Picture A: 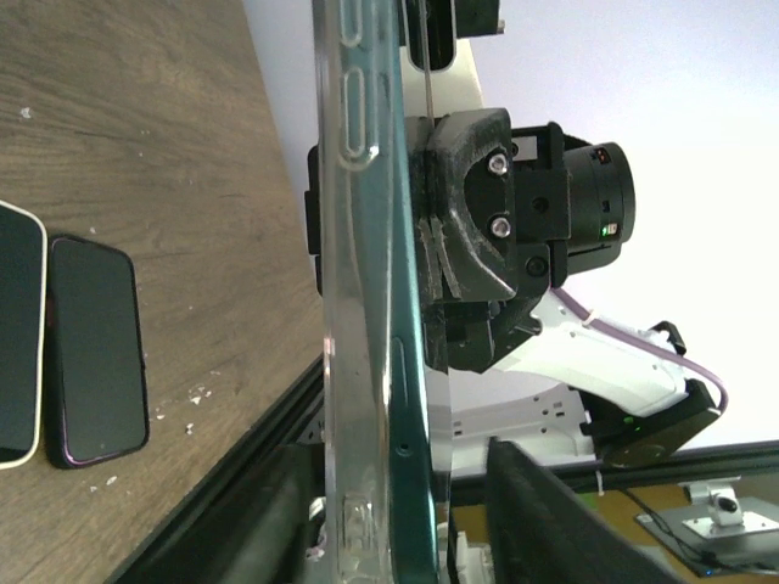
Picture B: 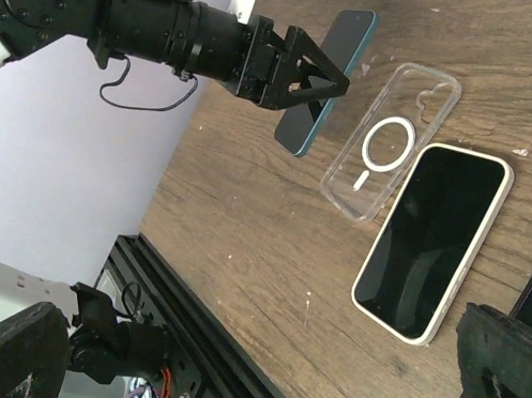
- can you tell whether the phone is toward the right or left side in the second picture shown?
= right
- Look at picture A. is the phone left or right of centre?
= left
